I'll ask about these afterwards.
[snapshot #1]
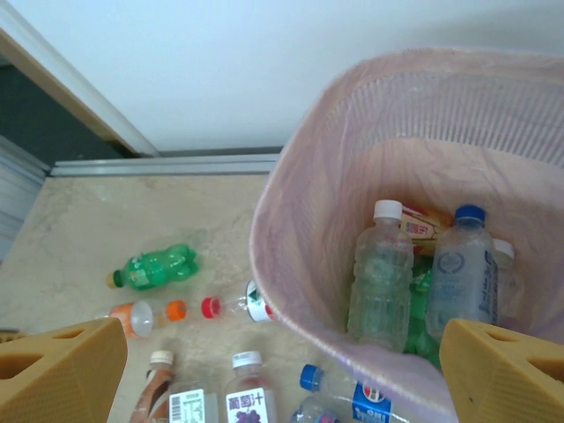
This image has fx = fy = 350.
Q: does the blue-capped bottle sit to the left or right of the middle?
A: right
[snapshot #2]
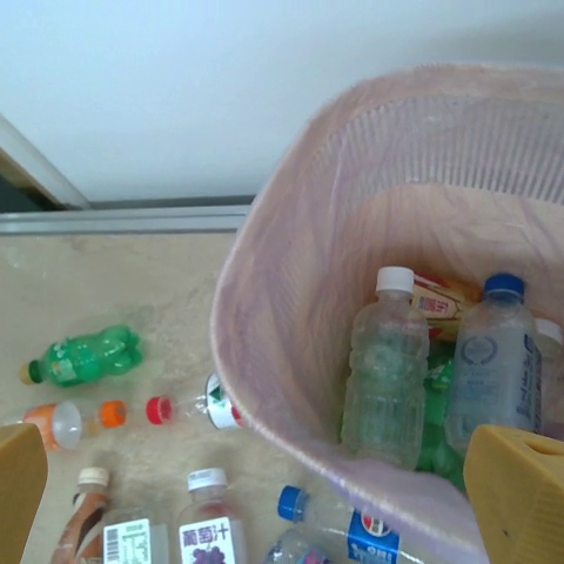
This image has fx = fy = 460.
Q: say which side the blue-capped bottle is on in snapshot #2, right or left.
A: right
